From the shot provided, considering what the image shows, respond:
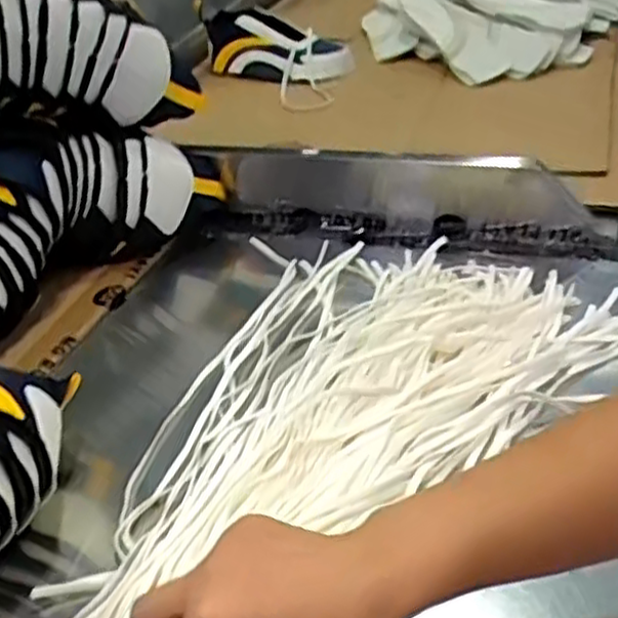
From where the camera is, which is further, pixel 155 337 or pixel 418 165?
pixel 155 337

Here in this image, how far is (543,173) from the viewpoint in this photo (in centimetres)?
71.0

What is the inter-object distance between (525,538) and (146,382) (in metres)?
0.674

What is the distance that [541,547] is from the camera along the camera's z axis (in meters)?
0.350

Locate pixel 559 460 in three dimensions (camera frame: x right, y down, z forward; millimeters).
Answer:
(114, 69, 346)

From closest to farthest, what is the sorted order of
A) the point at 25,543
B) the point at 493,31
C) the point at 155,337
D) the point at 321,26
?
1. the point at 25,543
2. the point at 155,337
3. the point at 493,31
4. the point at 321,26

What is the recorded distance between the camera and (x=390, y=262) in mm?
747

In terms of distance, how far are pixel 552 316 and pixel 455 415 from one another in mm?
157

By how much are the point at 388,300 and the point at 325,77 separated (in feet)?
1.980

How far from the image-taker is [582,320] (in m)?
0.632

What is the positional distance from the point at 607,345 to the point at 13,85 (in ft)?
1.884

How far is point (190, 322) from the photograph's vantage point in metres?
0.869

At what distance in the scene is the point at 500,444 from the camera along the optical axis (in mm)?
535

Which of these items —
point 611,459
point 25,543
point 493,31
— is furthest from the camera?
point 493,31

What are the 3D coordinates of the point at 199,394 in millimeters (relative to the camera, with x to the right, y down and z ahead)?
(-86, 67, 594)

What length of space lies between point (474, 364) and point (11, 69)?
0.496 m

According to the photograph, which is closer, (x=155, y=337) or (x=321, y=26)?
(x=155, y=337)

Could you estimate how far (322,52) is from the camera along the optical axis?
45.52 inches

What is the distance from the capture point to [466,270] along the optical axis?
70.4cm

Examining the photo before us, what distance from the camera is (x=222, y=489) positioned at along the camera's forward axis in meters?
0.509

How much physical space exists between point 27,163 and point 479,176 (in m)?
0.423

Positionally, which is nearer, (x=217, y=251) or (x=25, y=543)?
(x=25, y=543)

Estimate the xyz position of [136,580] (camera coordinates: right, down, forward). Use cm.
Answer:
(-10.3, 16.3, 45.5)
